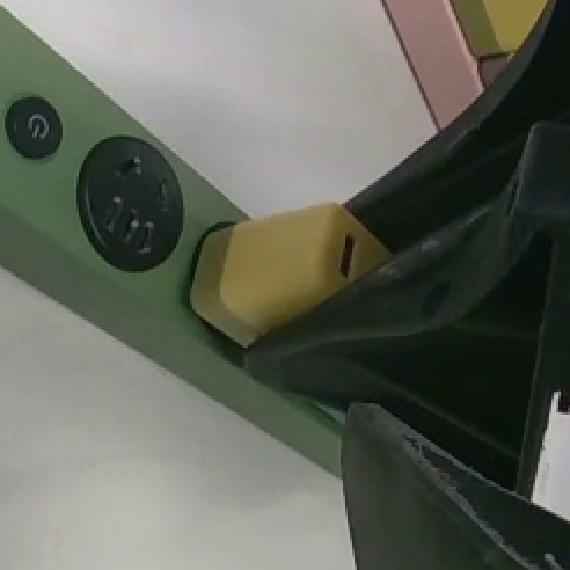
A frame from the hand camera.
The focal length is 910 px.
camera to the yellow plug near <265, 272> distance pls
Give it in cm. About 23.1 cm.
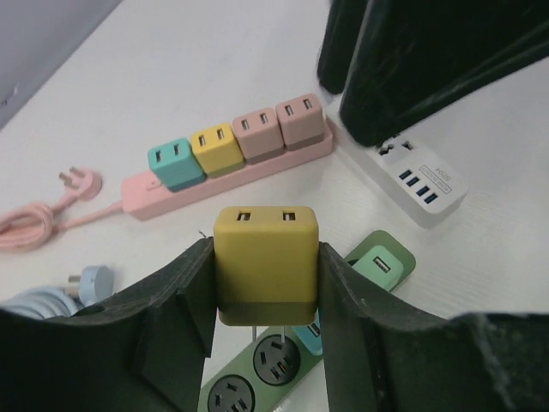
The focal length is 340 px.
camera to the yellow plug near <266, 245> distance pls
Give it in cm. About 12.3 cm.
